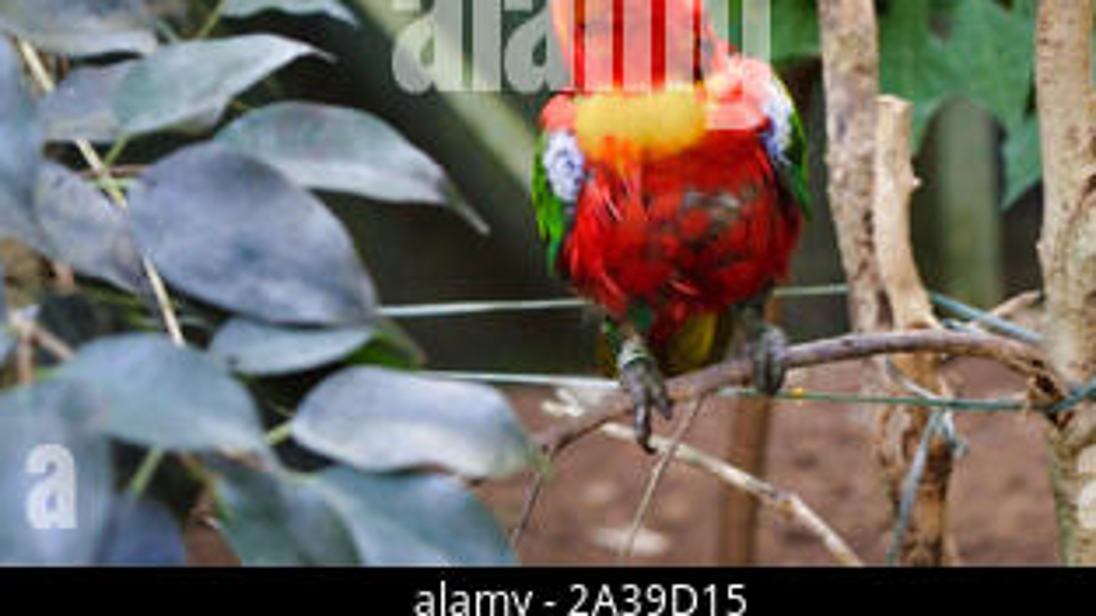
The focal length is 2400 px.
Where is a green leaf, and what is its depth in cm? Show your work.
Position in the image: (344, 155)
Edge pixels: (236, 120), (484, 225)
Apparent size = √((484 - 236)² + (225 - 120)²) = 269 px
Physical size ≈ 9.8 cm
Distance from the camera = focal length × physical size / apparent size = 2400 × 9.8 / 269 = 87.4 cm
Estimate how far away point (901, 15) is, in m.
1.405
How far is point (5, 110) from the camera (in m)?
0.815
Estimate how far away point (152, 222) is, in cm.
83.8
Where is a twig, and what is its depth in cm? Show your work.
Position in the image: (824, 351)
Edge pixels: (537, 442), (1027, 344)
Apparent size = √((1027 - 537)² + (442 - 344)²) = 500 px
Physical size ≈ 22.5 cm
Distance from the camera = focal length × physical size / apparent size = 2400 × 22.5 / 500 = 108.0 cm
